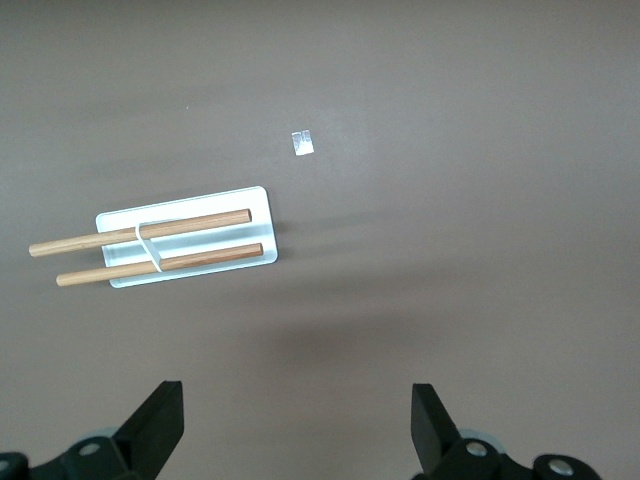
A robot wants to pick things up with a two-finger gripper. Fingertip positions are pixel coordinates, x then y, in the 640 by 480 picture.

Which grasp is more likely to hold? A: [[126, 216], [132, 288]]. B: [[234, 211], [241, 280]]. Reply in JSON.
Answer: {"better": "A", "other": "off_balance"}

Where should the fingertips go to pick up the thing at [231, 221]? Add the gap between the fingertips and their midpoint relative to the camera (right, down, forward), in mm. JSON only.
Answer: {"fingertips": [[136, 250], [175, 253]], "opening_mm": 45, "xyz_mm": [-188, 9, 435]}

